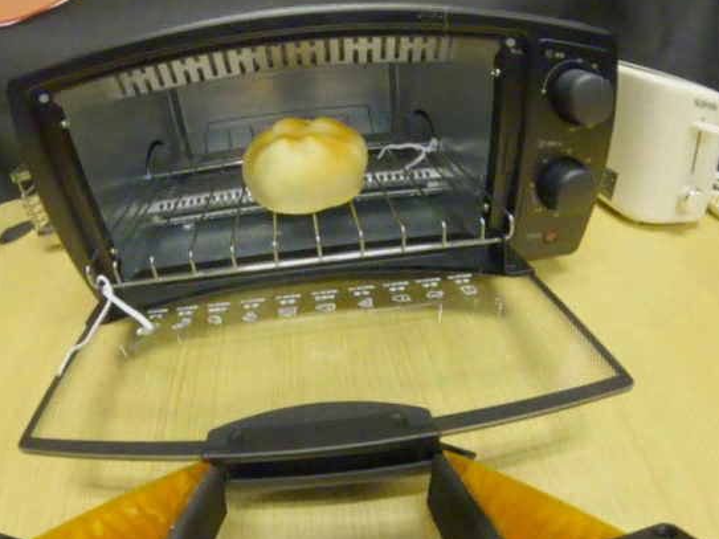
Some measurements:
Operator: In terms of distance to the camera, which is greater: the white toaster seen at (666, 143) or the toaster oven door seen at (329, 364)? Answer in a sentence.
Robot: For the white toaster seen at (666, 143) versus the toaster oven door seen at (329, 364), the deeper object is the white toaster.
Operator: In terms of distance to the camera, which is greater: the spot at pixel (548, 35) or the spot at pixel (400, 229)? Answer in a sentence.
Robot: For the spot at pixel (548, 35) versus the spot at pixel (400, 229), the deeper object is the spot at pixel (400, 229).
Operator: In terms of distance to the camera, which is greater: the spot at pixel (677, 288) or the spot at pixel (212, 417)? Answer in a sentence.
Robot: For the spot at pixel (677, 288) versus the spot at pixel (212, 417), the deeper object is the spot at pixel (677, 288).
